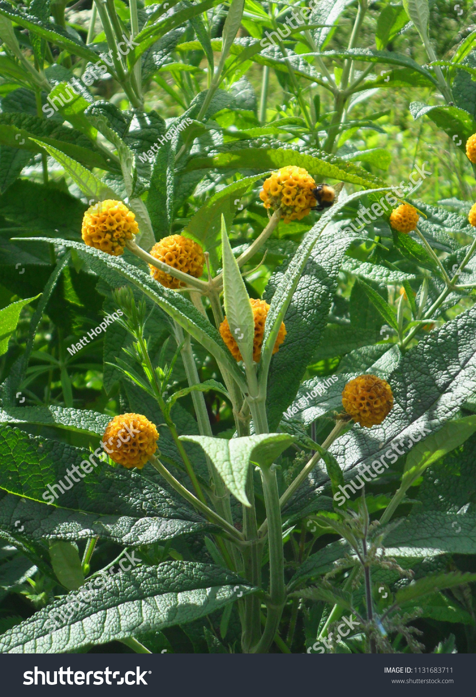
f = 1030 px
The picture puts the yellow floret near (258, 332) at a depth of 0.37 m.
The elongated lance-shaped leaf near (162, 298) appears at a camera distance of 0.34 m.
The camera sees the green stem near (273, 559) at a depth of 0.38 m.
